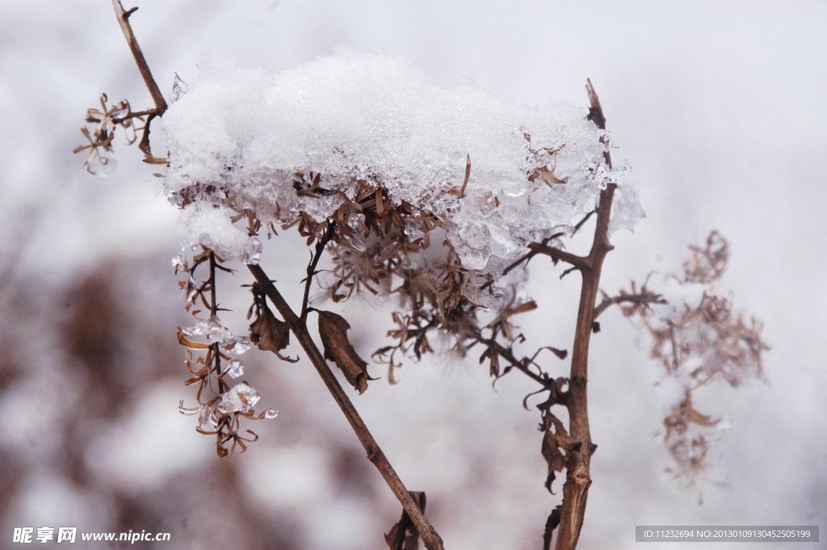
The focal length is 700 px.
Question: what depth is the brown branch seen at [349, 412] at
Answer: 0.145 m.

Question: what is distance of the thin twig seen at [313, 266] to the camera
Answer: 0.146 m.

Question: Next, the distance between the curled brown leaf seen at [342, 349] and the thin twig seen at [313, 266].
Answer: 0.018 m.

Question: How much distance separates the camera from point [354, 171]?
Answer: 0.136 m.

Question: What is the distance between the camera and the curled brown leaf seen at [342, 349]?
Answer: 0.145 m.

Question: Estimate the true distance between the dried leaf seen at [553, 447] and the brown branch seen at [349, 412].
Answer: 0.045 m.

Question: Need depth of the dried leaf seen at [553, 447] from the camera.
Answer: 0.152 m.

Question: I want to know how far point [206, 159] is from the camera.
Answer: 0.129 m.

